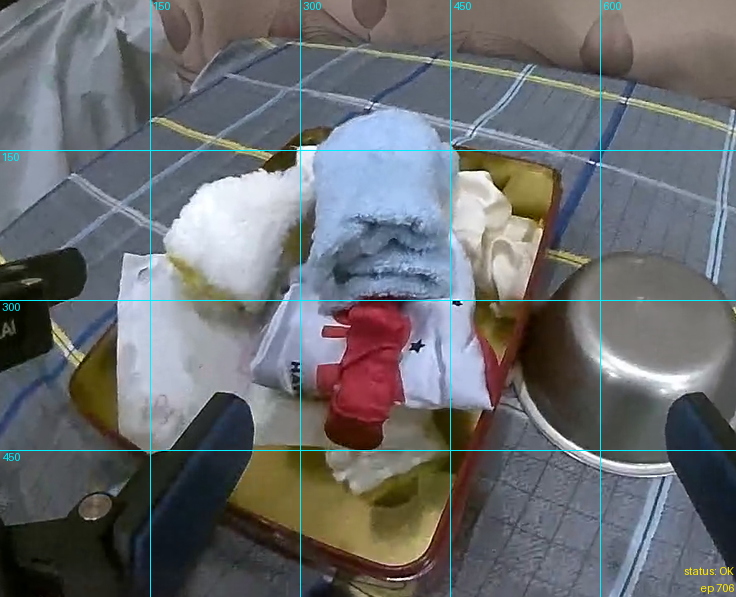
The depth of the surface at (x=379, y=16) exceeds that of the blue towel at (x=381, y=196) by 0.353 m.
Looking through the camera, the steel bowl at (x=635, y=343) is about 0.192 m away.
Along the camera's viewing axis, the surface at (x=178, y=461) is 0.084 m out.
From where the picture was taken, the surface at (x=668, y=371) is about 0.181 m away.
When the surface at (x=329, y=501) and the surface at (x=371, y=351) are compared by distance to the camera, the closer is the surface at (x=371, y=351).
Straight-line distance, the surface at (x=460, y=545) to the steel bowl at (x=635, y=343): 0.112 m.
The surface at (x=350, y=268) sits 0.185 m from the camera.
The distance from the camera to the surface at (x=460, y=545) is 0.186 m.
